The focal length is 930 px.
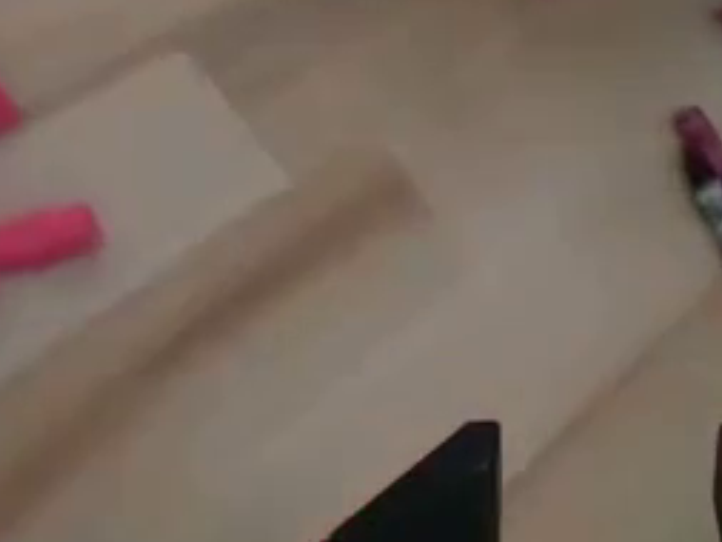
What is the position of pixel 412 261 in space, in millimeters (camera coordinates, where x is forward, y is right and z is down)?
(238, 14, -2)

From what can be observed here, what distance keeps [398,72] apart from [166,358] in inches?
3.74

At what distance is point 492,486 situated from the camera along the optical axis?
8.9 centimetres

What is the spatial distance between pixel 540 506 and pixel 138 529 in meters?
0.096

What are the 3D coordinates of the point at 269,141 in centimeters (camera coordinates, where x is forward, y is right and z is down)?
(23.5, -2.1, -3.1)

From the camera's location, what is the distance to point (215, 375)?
0.715ft

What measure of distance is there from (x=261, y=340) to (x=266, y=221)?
2.9 centimetres

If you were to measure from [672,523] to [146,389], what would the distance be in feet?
0.457

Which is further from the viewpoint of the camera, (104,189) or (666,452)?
(666,452)

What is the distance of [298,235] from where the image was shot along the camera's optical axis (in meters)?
0.231

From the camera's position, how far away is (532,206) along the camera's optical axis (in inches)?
9.88

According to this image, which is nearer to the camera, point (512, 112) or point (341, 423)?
point (341, 423)

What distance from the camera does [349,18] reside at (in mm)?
249

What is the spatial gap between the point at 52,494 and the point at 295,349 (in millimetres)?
59

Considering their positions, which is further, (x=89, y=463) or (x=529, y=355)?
(x=529, y=355)

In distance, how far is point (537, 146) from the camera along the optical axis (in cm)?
25.6

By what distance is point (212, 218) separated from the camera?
22.7 centimetres

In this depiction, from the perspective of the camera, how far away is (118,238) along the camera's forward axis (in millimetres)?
220

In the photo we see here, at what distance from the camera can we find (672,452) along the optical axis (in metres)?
0.245

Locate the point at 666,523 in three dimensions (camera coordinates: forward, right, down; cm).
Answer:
(23.9, 8.3, 6.9)

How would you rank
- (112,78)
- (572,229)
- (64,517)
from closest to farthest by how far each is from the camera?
(64,517) < (112,78) < (572,229)

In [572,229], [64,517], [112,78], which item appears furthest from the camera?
[572,229]

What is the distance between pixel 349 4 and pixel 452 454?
7.09 inches
